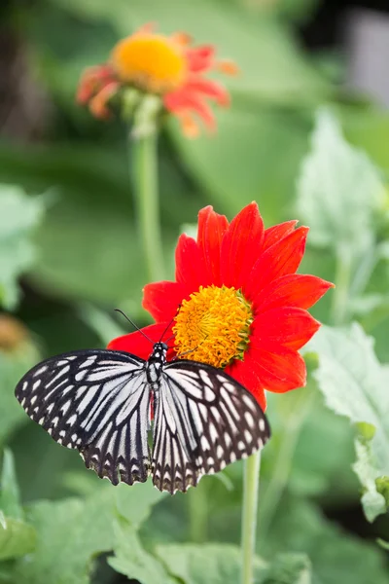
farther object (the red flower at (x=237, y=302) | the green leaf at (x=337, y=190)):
the green leaf
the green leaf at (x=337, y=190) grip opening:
37 mm
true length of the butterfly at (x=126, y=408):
80 mm
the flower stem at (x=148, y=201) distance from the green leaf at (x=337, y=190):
94 mm
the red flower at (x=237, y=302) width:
65 mm
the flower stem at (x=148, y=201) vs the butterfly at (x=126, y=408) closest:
the butterfly
